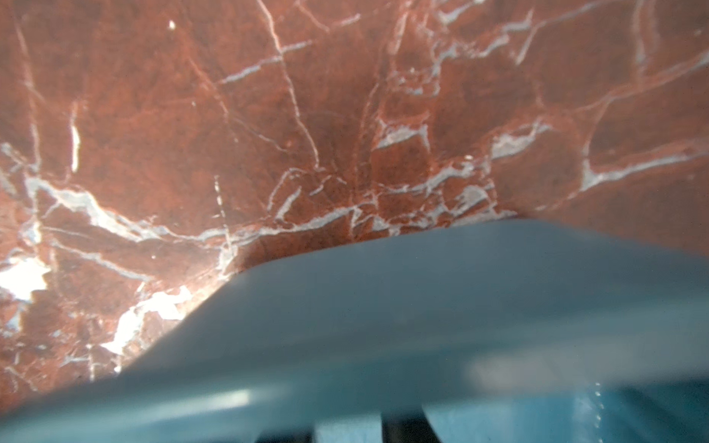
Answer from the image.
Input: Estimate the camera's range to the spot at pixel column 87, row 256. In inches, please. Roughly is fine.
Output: 3 in
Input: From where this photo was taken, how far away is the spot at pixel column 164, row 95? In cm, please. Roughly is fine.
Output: 8 cm
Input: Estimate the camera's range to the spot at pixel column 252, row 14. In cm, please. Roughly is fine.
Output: 7 cm
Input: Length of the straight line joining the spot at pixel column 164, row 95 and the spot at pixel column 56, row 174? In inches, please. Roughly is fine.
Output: 2 in
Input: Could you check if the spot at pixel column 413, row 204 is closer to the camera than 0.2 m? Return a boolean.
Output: true
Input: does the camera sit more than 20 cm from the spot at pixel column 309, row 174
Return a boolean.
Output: false
